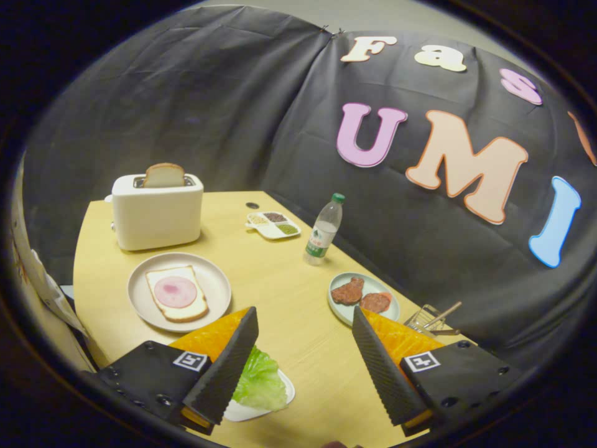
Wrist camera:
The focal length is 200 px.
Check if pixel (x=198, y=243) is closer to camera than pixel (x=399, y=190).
Yes
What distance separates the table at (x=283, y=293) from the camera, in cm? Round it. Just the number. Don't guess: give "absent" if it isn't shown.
44
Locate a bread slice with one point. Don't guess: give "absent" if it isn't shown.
(x=163, y=176)
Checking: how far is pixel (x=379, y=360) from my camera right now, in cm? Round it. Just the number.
7
